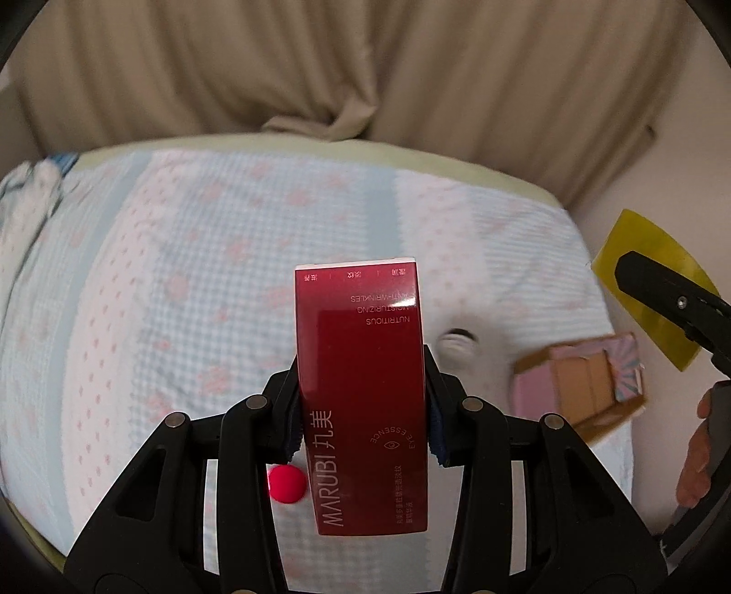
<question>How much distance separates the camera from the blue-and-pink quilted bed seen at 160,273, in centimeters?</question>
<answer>37.0 centimetres</answer>
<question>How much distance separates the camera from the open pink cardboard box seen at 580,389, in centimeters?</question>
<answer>39.5 centimetres</answer>
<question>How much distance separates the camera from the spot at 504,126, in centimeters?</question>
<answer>64.9 centimetres</answer>
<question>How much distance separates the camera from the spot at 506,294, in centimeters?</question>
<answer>48.0 centimetres</answer>
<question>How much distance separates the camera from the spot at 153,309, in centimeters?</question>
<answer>34.1 centimetres</answer>
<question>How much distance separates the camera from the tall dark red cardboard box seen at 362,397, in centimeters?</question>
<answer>8.5 centimetres</answer>
